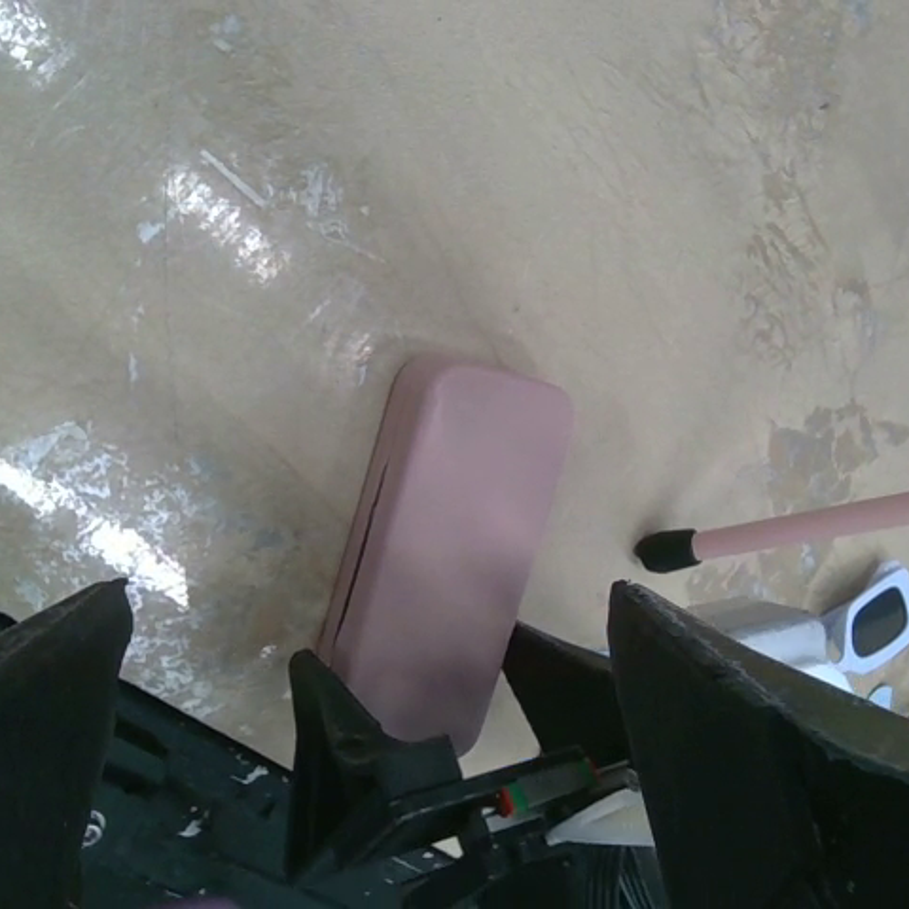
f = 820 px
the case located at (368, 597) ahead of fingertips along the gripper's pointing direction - 83 mm.
